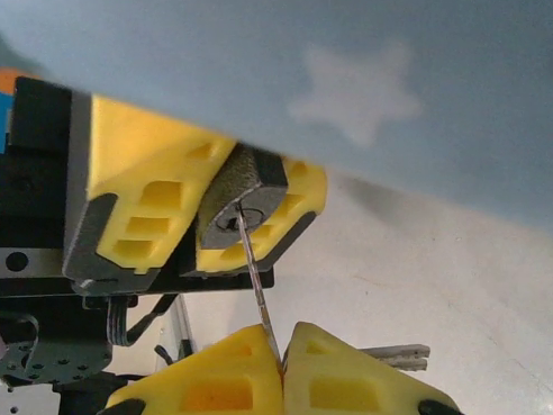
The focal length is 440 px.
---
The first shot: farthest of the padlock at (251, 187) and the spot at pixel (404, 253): The spot at pixel (404, 253).
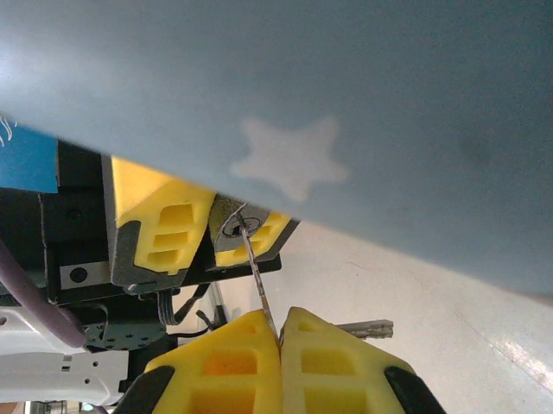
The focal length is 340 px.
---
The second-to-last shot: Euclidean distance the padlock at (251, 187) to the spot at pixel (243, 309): 277 mm.
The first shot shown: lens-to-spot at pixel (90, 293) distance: 123 mm.
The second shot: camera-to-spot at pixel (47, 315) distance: 135 mm.
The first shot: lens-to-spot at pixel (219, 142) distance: 87 mm.
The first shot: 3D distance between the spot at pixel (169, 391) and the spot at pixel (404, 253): 119 mm.
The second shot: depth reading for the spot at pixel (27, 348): 255 mm.
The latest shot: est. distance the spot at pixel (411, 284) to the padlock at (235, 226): 91 mm.
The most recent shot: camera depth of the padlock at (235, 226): 97 mm.
